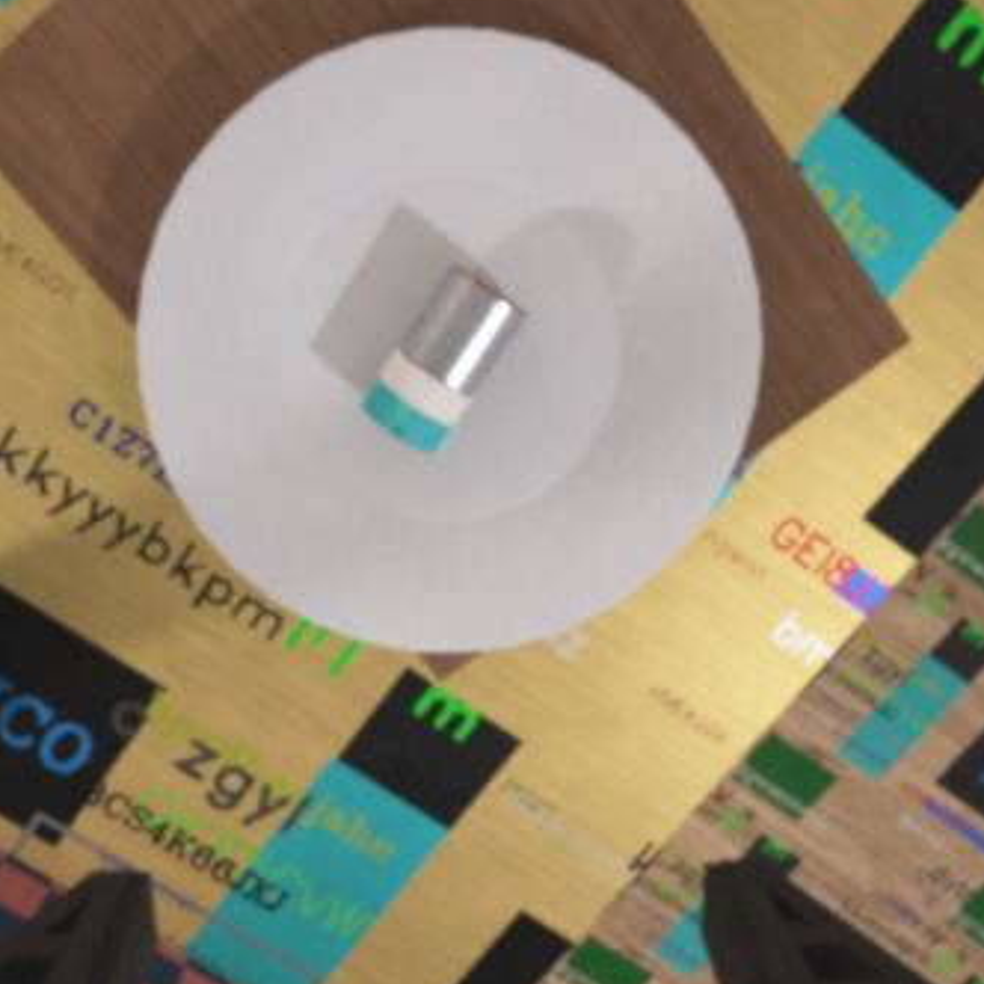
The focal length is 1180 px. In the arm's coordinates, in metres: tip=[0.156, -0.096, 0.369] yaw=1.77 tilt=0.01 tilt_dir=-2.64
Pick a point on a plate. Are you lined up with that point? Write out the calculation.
Plate: at (348, 277)
Spot straight below the gripper: (431, 393)
Error right in the picture ≈ -0.030 m
Error up in the picture ≈ 0.038 m
Picture right, in the arm's axes = (cos(yaw), sin(yaw)) = (cos(1.77), sin(1.77)) = (-0.198, 0.980)
Picture up, in the arm's axes = (-sin(yaw), cos(yaw)) = (-0.980, -0.198)
Move = error right × picture right + error up × picture up = -0.030 × (-0.198, 0.980) + 0.038 × (-0.980, -0.198) = (-0.031, -0.037) m
Goal = tip + move = (0.156, -0.096) + (-0.031, -0.037) = (0.125, -0.133) m
Distance to move = √((-0.031)² + (-0.037)²) = 0.048 m
Lined up (within 0.02 m)? 0.048 ≥ 0.02, so no
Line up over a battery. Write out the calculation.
Battery: at (443, 360)
Spot straight below the gripper: (431, 393)
Error right in the picture ≈ 0.005 m
Error up in the picture ≈ 0.012 m
Picture right, in the arm's axes = (cos(yaw), sin(yaw)) = (cos(1.77), sin(1.77)) = (-0.198, 0.980)
Picture up, in the arm's axes = (-sin(yaw), cos(yaw)) = (-0.980, -0.198)
Move = error right × picture right + error up × picture up = 0.005 × (-0.198, 0.980) + 0.012 × (-0.980, -0.198) = (-0.013, 0.003) m
Goal = tip + move = (0.156, -0.096) + (-0.013, 0.003) = (0.143, -0.093) m
Distance to move = √((-0.013)² + 0.003²) = 0.013 m
Lined up before moving (within 0.02 m)? 0.013 < 0.02, so yes
